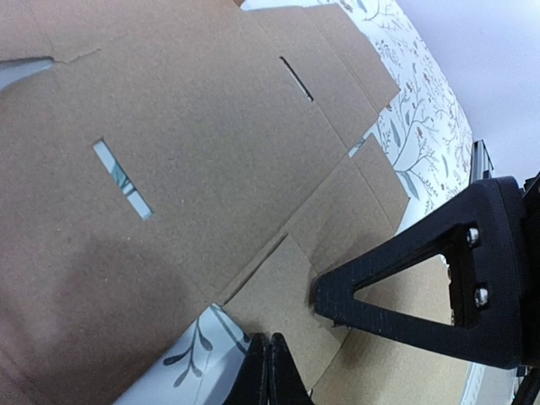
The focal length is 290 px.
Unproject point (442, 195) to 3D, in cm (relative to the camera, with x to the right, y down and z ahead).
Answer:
(16.5, -0.2, 23.7)

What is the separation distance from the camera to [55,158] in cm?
7.1

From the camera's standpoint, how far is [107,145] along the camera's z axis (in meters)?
0.08

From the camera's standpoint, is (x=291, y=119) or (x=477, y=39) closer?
(x=291, y=119)

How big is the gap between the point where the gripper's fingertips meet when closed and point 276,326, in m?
0.01

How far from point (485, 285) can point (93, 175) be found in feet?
0.42

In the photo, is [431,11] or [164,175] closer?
[164,175]

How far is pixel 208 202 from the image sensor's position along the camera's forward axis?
100 millimetres

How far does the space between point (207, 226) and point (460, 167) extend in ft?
1.11

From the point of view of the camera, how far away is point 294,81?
146 mm

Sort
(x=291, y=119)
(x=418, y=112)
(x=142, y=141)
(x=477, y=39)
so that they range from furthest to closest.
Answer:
1. (x=477, y=39)
2. (x=418, y=112)
3. (x=291, y=119)
4. (x=142, y=141)

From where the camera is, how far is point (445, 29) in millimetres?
387

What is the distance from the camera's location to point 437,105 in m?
0.31

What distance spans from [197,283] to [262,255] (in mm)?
28

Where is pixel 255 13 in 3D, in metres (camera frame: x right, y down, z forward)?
(-0.007, -0.107, 0.144)

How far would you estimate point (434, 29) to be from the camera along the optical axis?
0.40 m

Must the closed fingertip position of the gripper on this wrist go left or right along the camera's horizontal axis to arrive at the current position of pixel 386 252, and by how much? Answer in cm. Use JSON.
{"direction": "right", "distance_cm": 4.4}

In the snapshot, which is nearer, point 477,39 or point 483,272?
point 483,272

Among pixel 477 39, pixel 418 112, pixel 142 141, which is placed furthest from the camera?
pixel 477 39

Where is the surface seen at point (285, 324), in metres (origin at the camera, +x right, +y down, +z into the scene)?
(0.007, 0.049, 0.105)

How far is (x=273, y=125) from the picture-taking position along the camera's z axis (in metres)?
0.13

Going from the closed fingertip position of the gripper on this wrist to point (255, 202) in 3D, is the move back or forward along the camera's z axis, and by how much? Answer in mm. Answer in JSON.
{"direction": "forward", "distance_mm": 19}

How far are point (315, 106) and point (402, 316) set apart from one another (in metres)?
0.11

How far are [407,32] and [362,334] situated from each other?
1.369 feet

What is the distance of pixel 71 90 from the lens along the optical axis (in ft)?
0.26

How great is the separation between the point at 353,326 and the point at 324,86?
13.2 cm

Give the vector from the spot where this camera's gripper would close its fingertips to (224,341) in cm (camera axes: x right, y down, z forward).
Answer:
(-1.5, -0.3, -0.3)
